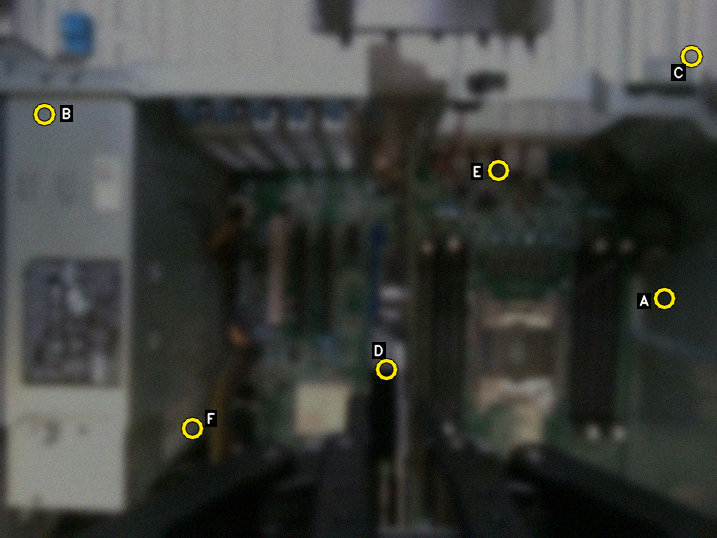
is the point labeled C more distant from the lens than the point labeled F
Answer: yes
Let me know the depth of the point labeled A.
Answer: 12.8 inches
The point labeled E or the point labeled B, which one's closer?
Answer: the point labeled B
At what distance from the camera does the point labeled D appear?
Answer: 5.3 inches
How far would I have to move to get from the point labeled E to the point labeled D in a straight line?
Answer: 10.0 inches
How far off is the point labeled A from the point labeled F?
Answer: 13.9 inches
